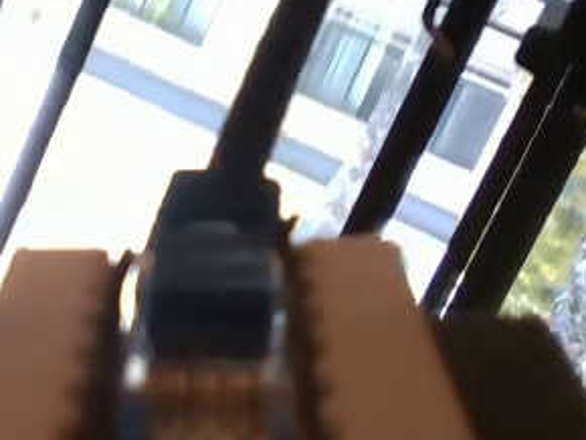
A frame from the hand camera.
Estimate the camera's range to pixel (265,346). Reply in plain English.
Roughly 0.11 m from the viewpoint.
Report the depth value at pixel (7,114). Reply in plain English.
Roughly 2.74 m.
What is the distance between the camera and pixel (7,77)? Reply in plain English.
That's 2.72 m.
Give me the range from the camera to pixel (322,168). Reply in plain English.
The depth is 3.08 m.
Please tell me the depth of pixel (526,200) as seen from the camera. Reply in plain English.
That's 2.65 m.
